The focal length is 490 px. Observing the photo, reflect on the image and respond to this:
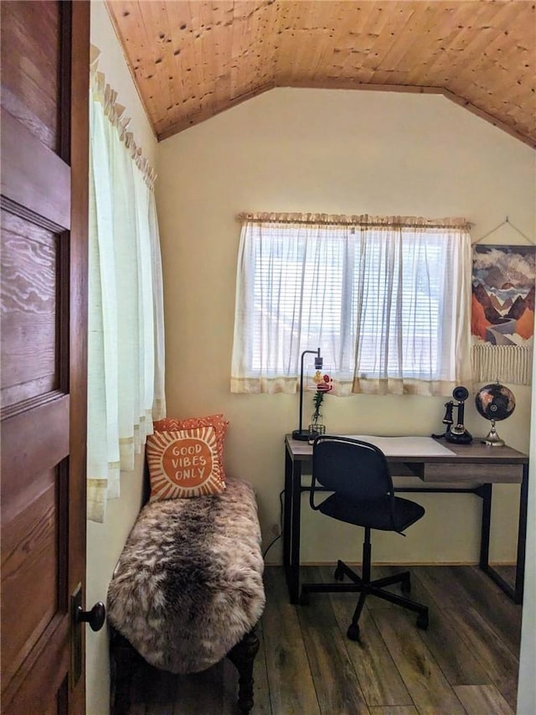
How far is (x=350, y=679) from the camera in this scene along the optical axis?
214 centimetres

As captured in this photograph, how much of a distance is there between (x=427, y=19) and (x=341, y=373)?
6.08 feet

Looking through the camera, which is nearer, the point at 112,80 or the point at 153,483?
the point at 112,80

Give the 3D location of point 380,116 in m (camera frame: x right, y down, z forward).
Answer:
(0.70, -1.49, 3.04)

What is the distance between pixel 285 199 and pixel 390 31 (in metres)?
1.02

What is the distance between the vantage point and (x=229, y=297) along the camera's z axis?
3.05 meters

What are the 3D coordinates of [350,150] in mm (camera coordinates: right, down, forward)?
(512, -1284, 3043)

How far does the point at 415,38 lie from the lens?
2451 millimetres

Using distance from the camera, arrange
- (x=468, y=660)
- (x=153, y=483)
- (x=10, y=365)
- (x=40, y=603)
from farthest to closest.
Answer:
(x=153, y=483)
(x=468, y=660)
(x=40, y=603)
(x=10, y=365)

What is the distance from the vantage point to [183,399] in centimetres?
307

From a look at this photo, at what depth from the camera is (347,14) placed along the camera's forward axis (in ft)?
7.36

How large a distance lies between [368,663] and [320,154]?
2.77 meters

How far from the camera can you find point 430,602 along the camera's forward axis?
2756 millimetres

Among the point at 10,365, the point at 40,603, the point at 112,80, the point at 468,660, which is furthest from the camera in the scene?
the point at 468,660

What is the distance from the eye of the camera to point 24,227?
2.34 ft

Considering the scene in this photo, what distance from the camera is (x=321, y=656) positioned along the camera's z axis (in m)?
2.28

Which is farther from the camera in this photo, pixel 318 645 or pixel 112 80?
pixel 318 645

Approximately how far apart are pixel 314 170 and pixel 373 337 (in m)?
1.09

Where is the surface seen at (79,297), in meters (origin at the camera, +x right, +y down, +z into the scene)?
(-0.36, -0.11, 0.93)

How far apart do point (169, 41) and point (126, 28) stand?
26 cm

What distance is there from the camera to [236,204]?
3.02m

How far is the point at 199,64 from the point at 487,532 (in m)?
3.19

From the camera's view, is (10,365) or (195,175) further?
(195,175)
